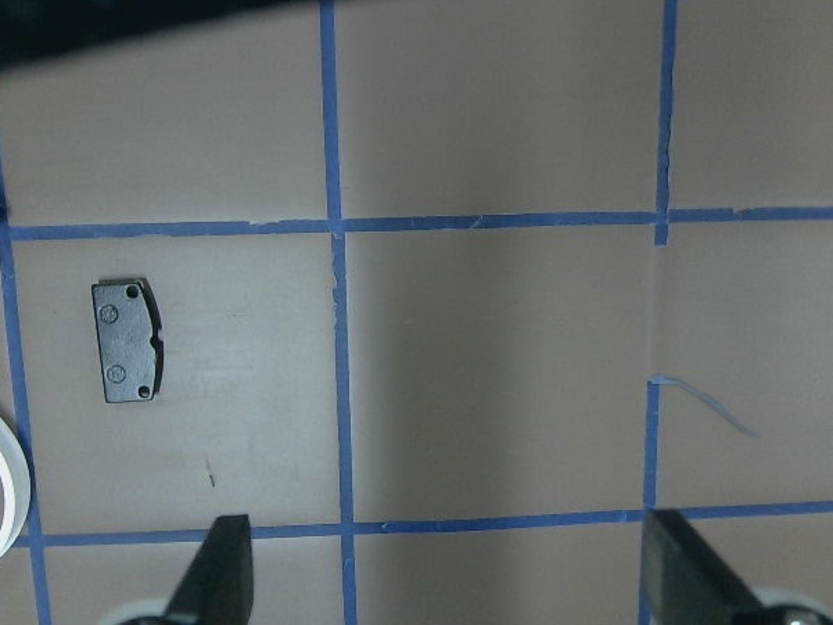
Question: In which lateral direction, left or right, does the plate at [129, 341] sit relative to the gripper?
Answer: My answer: left.

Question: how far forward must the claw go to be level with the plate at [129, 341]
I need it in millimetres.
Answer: 307 mm ahead.

